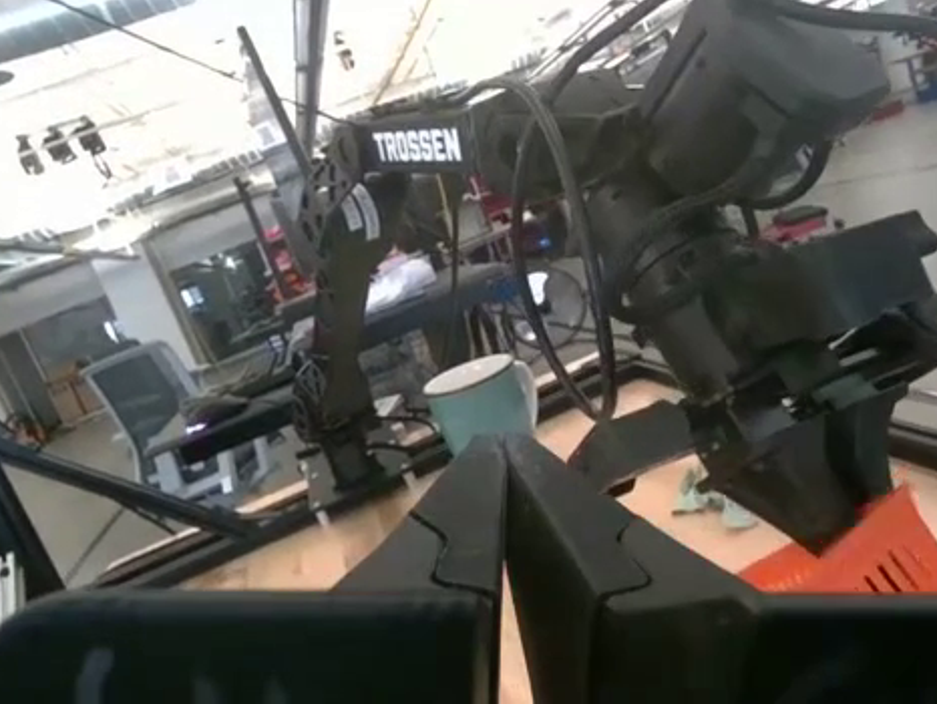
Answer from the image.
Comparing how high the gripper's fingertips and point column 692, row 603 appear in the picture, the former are higher.
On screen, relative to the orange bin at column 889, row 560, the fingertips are higher.
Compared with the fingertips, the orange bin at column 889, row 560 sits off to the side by 15 cm right.
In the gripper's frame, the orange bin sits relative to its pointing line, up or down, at 10 cm down.
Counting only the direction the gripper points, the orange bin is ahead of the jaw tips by 10 cm.
